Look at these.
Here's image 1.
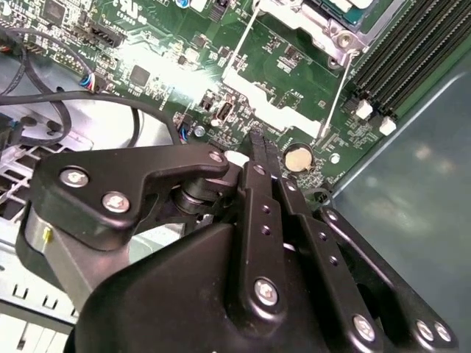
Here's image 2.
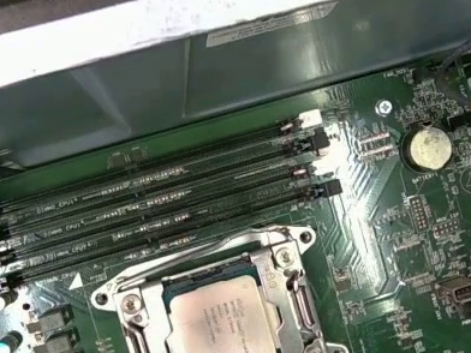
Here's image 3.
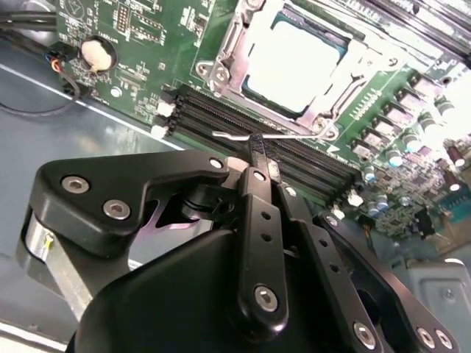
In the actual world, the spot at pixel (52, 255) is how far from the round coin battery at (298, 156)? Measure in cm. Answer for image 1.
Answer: 17 centimetres
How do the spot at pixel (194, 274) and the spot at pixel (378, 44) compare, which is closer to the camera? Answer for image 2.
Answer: the spot at pixel (378, 44)
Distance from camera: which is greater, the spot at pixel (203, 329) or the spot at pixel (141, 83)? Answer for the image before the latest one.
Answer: the spot at pixel (203, 329)
